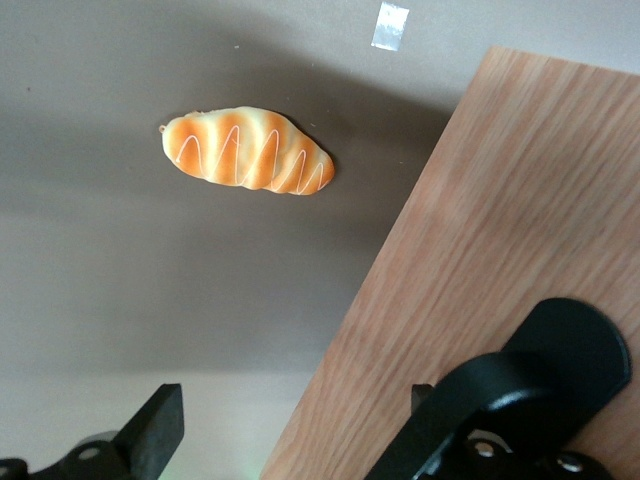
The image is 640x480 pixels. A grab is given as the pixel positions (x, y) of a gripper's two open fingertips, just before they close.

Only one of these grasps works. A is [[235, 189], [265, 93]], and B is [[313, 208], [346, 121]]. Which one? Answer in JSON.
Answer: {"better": "A", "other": "slips"}

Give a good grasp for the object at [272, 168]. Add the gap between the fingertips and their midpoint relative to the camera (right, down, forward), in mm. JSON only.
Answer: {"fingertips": [[245, 191], [267, 94]], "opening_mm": 81, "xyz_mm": [-54, -80, 311]}

